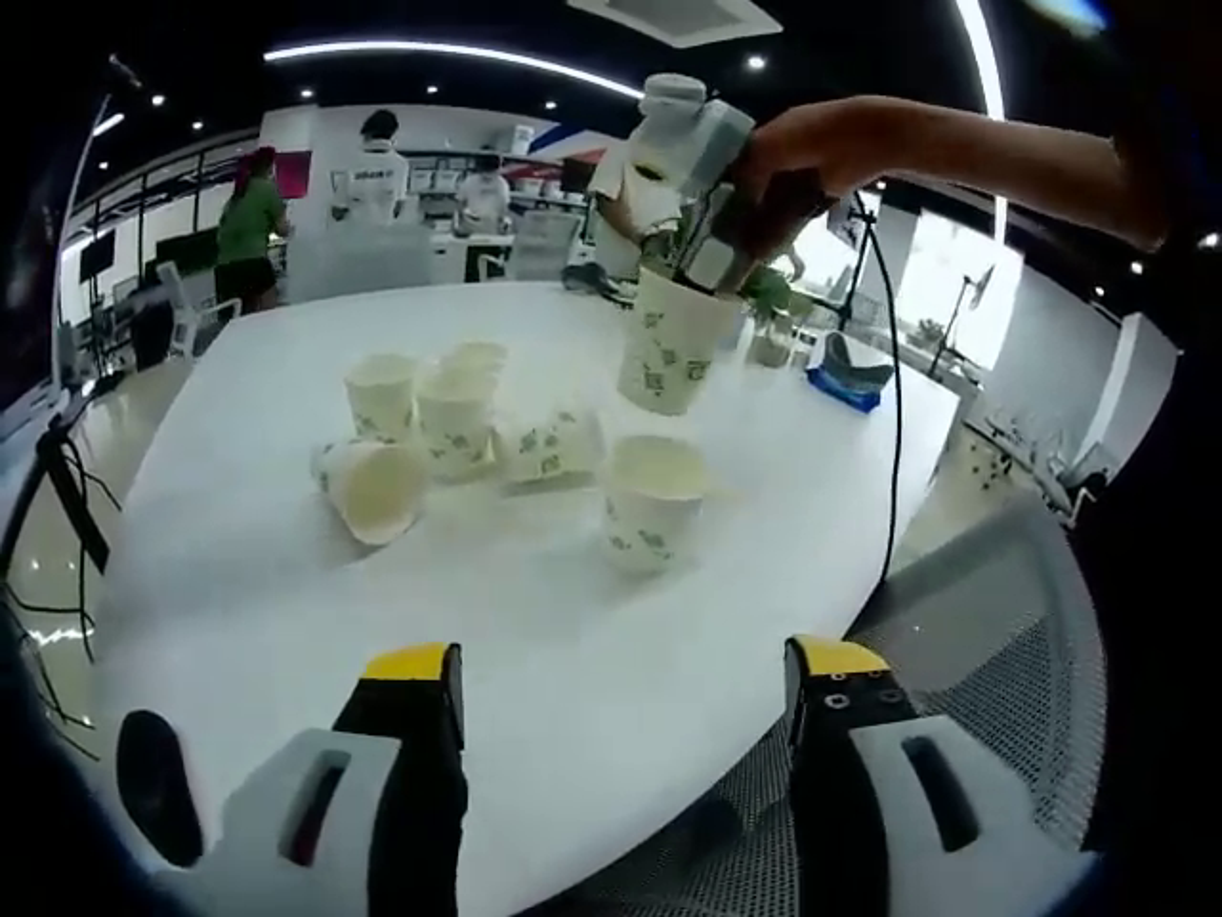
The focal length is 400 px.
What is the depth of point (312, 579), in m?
0.210
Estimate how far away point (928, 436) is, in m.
0.716
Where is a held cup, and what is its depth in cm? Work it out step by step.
Position in the image: (667, 346)
Edges: (629, 332), (711, 364)
Span in pixels = √((711 − 629)² + (364 − 332)²) = 88 px
Real span ≈ 5.7 cm
Distance = focal length × real span / span in pixels = 400 × 5.7 / 88 = 25.9 cm
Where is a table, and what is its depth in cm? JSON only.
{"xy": [287, 591], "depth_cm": 19.4}
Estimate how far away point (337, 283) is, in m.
0.815
